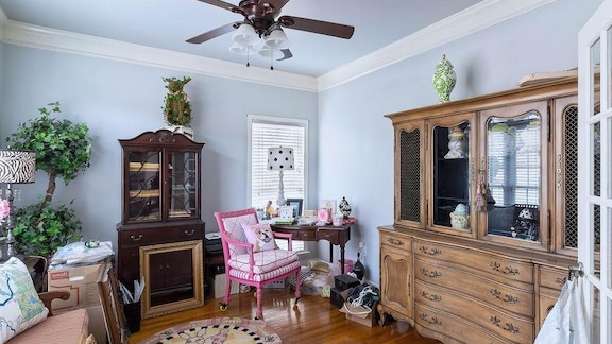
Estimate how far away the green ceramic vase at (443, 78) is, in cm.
258.8
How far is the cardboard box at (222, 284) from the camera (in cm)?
356.6
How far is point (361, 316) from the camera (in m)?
2.96
